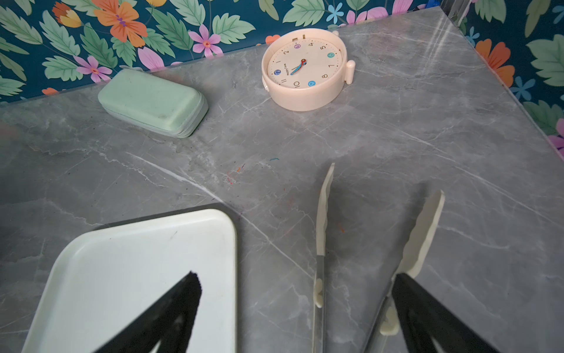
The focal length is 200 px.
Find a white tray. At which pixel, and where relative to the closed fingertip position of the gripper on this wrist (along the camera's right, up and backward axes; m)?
[137,259], offset (-0.182, -0.047, -0.135)

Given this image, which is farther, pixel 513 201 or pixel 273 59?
pixel 273 59

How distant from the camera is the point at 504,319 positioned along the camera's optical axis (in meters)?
0.166

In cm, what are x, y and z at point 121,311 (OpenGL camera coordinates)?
(-18.3, -13.9, -20.8)

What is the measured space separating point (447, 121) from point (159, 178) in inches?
15.46

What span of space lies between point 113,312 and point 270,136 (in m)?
0.254

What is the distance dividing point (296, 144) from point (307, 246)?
0.123 meters

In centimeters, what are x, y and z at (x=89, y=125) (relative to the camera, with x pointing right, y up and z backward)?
(-36.1, 7.3, -34.5)

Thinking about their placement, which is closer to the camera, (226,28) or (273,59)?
(273,59)

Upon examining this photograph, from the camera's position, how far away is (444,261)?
0.190m

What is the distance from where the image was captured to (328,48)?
0.297 meters

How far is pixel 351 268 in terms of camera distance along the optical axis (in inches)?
7.82

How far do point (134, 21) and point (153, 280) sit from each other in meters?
0.405

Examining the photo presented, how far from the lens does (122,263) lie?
230mm

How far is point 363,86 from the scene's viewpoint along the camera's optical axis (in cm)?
29.4

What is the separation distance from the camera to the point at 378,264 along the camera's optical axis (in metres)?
0.197

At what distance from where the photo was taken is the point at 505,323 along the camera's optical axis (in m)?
0.165

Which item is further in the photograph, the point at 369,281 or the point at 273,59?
the point at 273,59
